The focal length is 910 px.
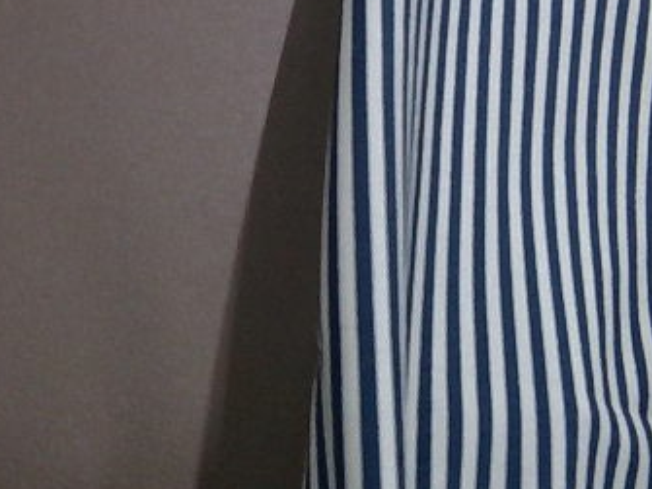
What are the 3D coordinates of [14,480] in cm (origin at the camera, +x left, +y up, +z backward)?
(5.5, -4.2, -16.0)

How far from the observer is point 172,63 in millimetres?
188

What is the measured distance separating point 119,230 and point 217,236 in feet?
0.06

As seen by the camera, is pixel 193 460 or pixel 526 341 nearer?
pixel 193 460

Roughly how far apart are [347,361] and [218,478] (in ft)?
0.13

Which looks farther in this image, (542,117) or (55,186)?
(542,117)

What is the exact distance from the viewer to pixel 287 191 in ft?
0.63

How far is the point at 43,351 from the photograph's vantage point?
0.547 feet

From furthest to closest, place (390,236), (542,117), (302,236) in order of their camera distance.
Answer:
(542,117)
(302,236)
(390,236)

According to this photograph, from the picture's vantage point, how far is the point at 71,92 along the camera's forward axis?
0.587ft

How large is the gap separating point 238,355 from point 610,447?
0.286ft

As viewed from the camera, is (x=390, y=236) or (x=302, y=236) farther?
(x=302, y=236)

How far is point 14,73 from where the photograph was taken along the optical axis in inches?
6.92

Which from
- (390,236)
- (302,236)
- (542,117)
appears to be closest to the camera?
(390,236)

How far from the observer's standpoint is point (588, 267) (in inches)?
8.37

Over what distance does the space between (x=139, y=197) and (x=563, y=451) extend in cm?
10.4

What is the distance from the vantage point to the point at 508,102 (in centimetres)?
21.2

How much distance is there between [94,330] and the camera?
0.17 meters

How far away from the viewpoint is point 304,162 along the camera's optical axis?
0.20 metres

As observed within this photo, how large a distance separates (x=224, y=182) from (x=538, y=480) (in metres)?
0.09

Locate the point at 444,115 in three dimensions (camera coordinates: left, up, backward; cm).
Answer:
(-2.7, 2.9, -20.4)

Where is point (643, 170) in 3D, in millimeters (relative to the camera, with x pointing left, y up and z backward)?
(-79, 18, -226)

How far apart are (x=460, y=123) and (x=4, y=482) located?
4.74 inches
